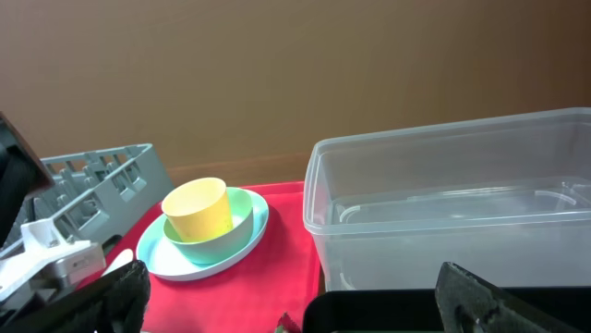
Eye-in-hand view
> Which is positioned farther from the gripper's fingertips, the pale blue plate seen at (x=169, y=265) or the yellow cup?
The pale blue plate.
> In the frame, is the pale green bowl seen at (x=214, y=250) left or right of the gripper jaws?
Left.
